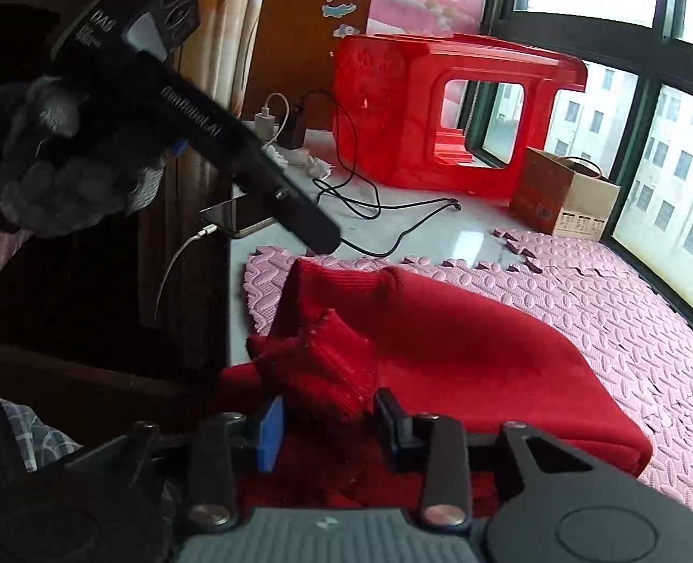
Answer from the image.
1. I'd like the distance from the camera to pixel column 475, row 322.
19.7 centimetres
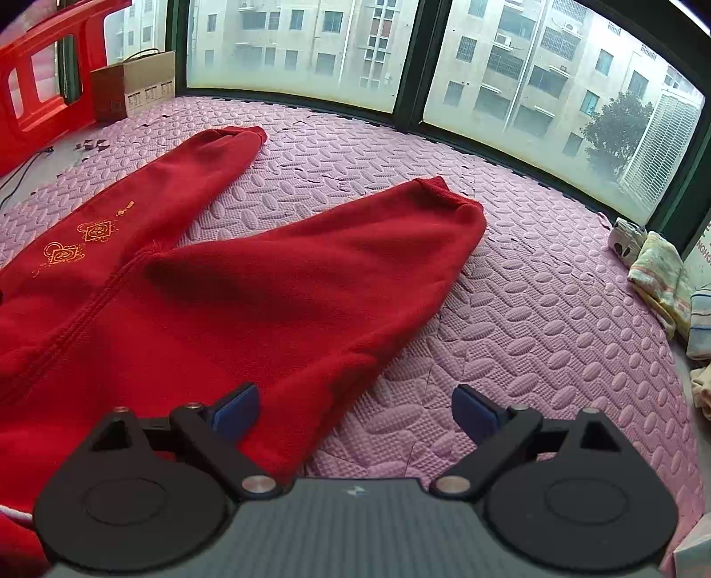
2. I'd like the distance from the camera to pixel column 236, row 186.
32.1 centimetres
